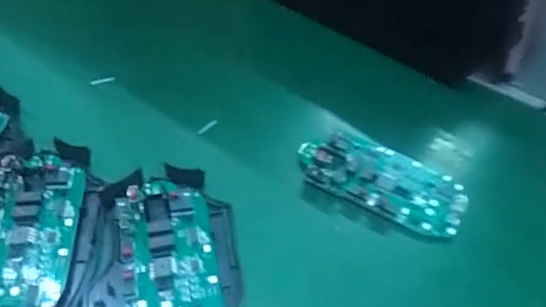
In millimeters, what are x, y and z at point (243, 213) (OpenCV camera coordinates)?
(-20, 40, 308)

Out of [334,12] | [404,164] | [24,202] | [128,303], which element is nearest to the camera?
[128,303]

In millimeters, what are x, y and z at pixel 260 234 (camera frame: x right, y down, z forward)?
(-9, 56, 322)

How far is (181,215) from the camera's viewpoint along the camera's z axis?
246 mm

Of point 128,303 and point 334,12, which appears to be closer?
point 128,303

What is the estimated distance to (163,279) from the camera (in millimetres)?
223

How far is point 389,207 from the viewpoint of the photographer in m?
0.254

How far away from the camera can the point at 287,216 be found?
0.320 meters

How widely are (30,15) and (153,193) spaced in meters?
0.597

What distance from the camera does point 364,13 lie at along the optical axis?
1.439 ft

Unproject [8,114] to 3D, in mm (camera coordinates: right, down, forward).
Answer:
(-168, -25, 292)

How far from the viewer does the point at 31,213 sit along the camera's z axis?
241 millimetres

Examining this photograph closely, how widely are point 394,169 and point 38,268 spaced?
198 mm

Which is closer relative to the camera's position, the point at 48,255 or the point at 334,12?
the point at 48,255

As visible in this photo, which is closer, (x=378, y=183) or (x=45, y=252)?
(x=45, y=252)

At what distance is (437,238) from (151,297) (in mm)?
153

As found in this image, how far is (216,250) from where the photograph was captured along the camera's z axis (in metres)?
0.237

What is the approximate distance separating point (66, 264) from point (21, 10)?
0.611 metres

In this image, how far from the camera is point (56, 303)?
217 mm

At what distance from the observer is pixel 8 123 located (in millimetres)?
287

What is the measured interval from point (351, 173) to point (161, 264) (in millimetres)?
116

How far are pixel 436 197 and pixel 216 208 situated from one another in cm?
12.5

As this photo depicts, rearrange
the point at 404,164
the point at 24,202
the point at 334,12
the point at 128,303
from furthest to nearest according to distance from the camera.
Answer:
the point at 334,12
the point at 404,164
the point at 24,202
the point at 128,303
